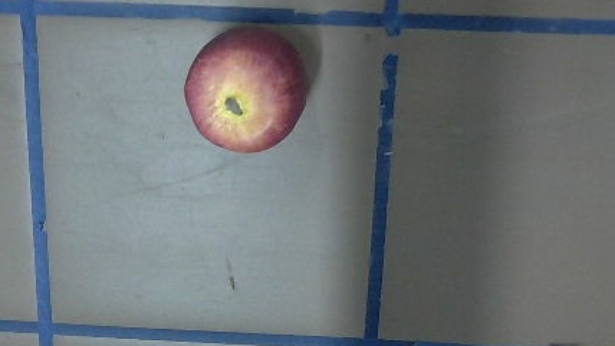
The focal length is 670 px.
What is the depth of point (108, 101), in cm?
45.4
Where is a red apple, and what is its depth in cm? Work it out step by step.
Location: (246, 85)
Opposite edges: (218, 145), (275, 32)
Apparent size = √((275 − 218)² + (145 − 32)²) = 127 px
Physical size ≈ 7.7 cm
Depth = focal length × physical size / apparent size = 670 × 7.7 / 127 = 40.6 cm
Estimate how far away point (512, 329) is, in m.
0.485
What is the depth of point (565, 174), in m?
0.455
